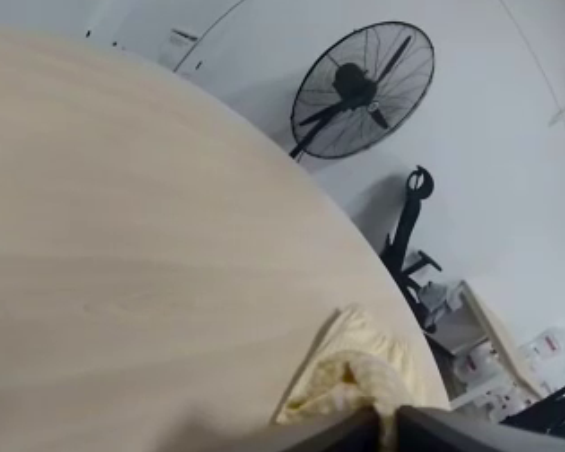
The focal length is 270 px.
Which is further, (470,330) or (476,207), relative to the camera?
(470,330)

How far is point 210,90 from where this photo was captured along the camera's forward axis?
1613 mm

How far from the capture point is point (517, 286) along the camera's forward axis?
181.2 centimetres

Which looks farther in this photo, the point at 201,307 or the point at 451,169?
the point at 451,169

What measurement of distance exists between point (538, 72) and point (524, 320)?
2.426m

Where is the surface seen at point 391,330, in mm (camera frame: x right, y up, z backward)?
(188, -187, -428)

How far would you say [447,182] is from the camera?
1.607 meters

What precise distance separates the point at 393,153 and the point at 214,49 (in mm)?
1208

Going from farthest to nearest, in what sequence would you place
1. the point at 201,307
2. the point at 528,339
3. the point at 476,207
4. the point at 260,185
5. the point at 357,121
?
the point at 528,339 > the point at 476,207 > the point at 357,121 > the point at 260,185 > the point at 201,307

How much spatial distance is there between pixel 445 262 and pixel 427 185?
0.881 meters

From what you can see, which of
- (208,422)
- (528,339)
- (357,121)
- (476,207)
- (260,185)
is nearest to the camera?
(208,422)

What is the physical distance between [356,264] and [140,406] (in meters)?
0.459

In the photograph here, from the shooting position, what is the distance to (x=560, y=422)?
0.807 m

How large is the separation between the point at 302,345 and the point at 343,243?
0.337 metres

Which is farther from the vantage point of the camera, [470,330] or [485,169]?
[470,330]

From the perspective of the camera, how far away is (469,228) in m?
1.705

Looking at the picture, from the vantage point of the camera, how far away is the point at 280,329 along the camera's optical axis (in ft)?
0.900

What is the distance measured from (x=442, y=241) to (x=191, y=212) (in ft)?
6.406

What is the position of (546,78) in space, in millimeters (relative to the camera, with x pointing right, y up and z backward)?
(1579, 1101, -1153)

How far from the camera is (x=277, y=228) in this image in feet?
1.412

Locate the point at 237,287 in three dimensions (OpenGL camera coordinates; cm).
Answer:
(-4.8, -6.2, -28.4)

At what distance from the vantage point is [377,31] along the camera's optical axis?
89.5 centimetres

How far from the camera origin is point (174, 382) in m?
0.174
